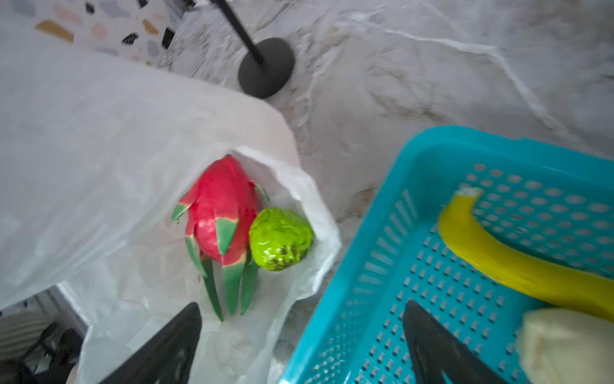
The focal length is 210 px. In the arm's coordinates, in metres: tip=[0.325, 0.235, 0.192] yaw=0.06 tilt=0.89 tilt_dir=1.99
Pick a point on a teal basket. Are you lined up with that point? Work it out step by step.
Teal basket: pixel (547, 202)
Going straight down, the gripper lands at: (338, 297)
Error right in the picture ≈ 0.143 m
Error up in the picture ≈ 0.059 m
Picture right, in the arm's axes = (cos(yaw), sin(yaw)) = (cos(0.06), sin(0.06)) = (0.998, 0.060)
Picture up, in the arm's axes = (-sin(yaw), cos(yaw)) = (-0.060, 0.998)
Move = error right * picture right + error up * picture up = 0.143 * (0.998, 0.060) + 0.059 * (-0.060, 0.998) = (0.139, 0.067) m
Goal = tip + move = (0.325, 0.235) + (0.139, 0.067) = (0.464, 0.302) m
Distance to move = sqrt(0.139^2 + 0.067^2) = 0.154 m
Lined up (within 0.02 m)? 0.154 >= 0.02, so no
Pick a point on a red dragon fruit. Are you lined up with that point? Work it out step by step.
Red dragon fruit: pixel (220, 202)
Going straight down, the gripper lands at: (338, 297)
Error right in the picture ≈ -0.138 m
Error up in the picture ≈ 0.088 m
Picture right, in the arm's axes = (cos(yaw), sin(yaw)) = (cos(0.06), sin(0.06)) = (0.998, 0.060)
Picture up, in the arm's axes = (-sin(yaw), cos(yaw)) = (-0.060, 0.998)
Move = error right * picture right + error up * picture up = -0.138 * (0.998, 0.060) + 0.088 * (-0.060, 0.998) = (-0.143, 0.080) m
Goal = tip + move = (0.325, 0.235) + (-0.143, 0.080) = (0.182, 0.315) m
Distance to move = sqrt((-0.143)^2 + 0.080^2) = 0.164 m
Lined up (within 0.02 m)? 0.164 >= 0.02, so no
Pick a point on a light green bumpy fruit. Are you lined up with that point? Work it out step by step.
Light green bumpy fruit: pixel (280, 231)
Going straight down, the gripper lands at: (338, 297)
Error right in the picture ≈ -0.066 m
Error up in the picture ≈ 0.054 m
Picture right, in the arm's axes = (cos(yaw), sin(yaw)) = (cos(0.06), sin(0.06)) = (0.998, 0.060)
Picture up, in the arm's axes = (-sin(yaw), cos(yaw)) = (-0.060, 0.998)
Move = error right * picture right + error up * picture up = -0.066 * (0.998, 0.060) + 0.054 * (-0.060, 0.998) = (-0.069, 0.050) m
Goal = tip + move = (0.325, 0.235) + (-0.069, 0.050) = (0.256, 0.285) m
Distance to move = sqrt((-0.069)^2 + 0.050^2) = 0.085 m
Lined up (within 0.02 m)? 0.085 >= 0.02, so no
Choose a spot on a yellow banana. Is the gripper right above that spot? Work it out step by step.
Yellow banana: pixel (555, 280)
Going straight down, the gripper lands at: (338, 297)
Error right in the picture ≈ 0.156 m
Error up in the picture ≈ 0.010 m
Picture right, in the arm's axes = (cos(yaw), sin(yaw)) = (cos(0.06), sin(0.06)) = (0.998, 0.060)
Picture up, in the arm's axes = (-sin(yaw), cos(yaw)) = (-0.060, 0.998)
Move = error right * picture right + error up * picture up = 0.156 * (0.998, 0.060) + 0.010 * (-0.060, 0.998) = (0.155, 0.019) m
Goal = tip + move = (0.325, 0.235) + (0.155, 0.019) = (0.480, 0.254) m
Distance to move = sqrt(0.155^2 + 0.019^2) = 0.156 m
Lined up (within 0.02 m)? 0.156 >= 0.02, so no
